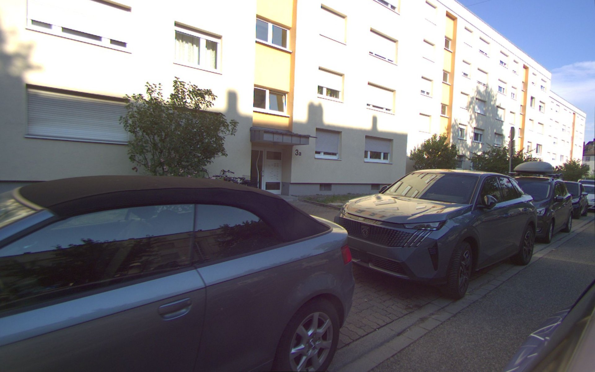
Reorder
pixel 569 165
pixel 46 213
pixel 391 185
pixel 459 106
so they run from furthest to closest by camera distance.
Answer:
pixel 569 165 > pixel 459 106 > pixel 391 185 > pixel 46 213

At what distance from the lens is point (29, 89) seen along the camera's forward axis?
8401 mm

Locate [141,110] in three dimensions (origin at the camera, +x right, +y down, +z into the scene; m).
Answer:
(-4.26, -1.94, 8.60)

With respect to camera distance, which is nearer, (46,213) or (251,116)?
(46,213)

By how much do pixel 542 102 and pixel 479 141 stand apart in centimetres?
1865

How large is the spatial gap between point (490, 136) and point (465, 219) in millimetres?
33112

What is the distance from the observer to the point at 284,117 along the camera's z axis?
13636mm

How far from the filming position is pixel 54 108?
8.78 meters

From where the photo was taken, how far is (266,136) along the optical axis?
11.5 meters

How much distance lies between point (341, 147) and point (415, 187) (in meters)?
9.53

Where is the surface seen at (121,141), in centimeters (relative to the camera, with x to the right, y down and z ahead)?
(-548, -125, 981)

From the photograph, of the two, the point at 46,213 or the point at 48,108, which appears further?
the point at 48,108

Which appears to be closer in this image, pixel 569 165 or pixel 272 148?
pixel 272 148

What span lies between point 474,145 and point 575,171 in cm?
3466

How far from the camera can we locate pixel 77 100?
9108 millimetres

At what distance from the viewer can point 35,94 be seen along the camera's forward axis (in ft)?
28.0

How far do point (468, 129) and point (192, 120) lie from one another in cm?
2746

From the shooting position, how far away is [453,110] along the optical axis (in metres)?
26.9

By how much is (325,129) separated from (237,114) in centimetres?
482

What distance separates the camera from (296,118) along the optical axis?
13660 mm

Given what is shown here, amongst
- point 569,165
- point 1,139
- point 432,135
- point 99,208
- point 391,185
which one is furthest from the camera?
point 569,165

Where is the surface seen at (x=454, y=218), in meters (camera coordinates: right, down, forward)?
(1.98, 0.43, 3.78)

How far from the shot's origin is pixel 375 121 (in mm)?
16839
